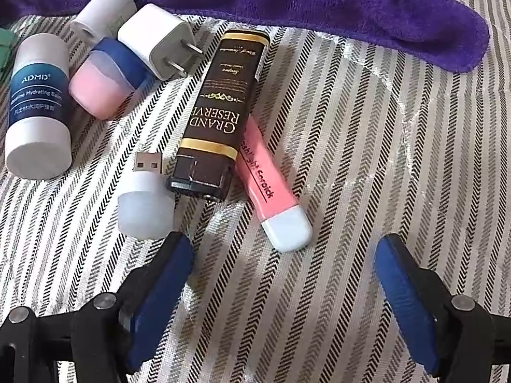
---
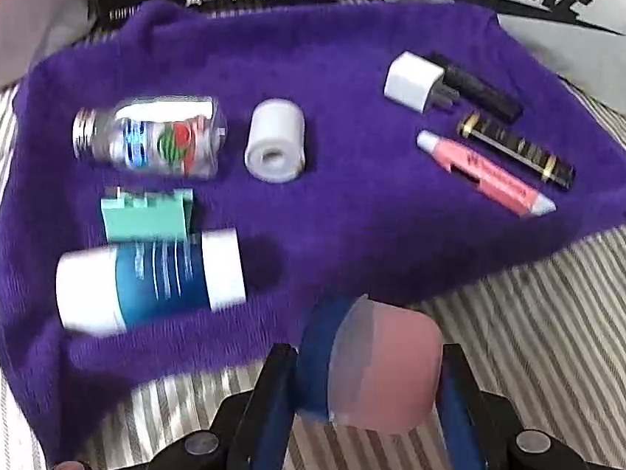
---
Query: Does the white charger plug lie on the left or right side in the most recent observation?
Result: Right.
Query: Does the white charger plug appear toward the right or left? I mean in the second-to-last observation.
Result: Left.
